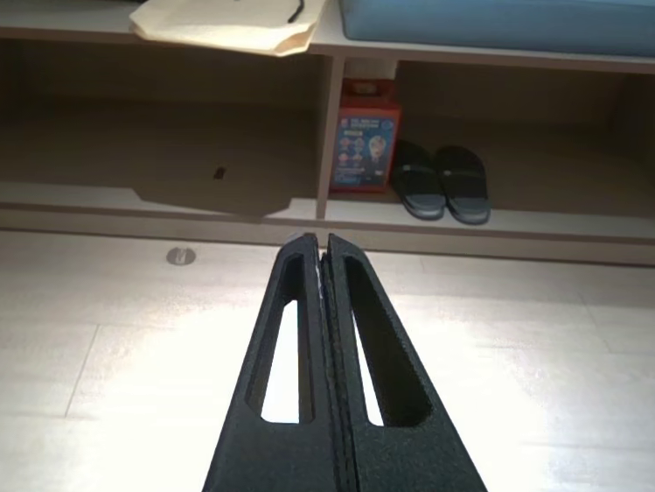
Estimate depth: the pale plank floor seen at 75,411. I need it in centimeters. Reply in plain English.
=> The range from the camera to the pale plank floor seen at 75,411 is 83.3 cm.
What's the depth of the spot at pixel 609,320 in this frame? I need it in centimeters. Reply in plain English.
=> Measured from the camera, the spot at pixel 609,320 is 113.5 cm away.
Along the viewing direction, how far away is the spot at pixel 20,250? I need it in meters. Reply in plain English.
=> Looking through the camera, the spot at pixel 20,250 is about 1.098 m away.
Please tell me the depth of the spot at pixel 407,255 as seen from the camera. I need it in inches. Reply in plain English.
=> Seen from the camera, the spot at pixel 407,255 lies at a depth of 48.2 in.
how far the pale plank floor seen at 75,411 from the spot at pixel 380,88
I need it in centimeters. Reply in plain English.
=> The pale plank floor seen at 75,411 and the spot at pixel 380,88 are 85.5 cm apart.
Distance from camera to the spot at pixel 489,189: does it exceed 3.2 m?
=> no
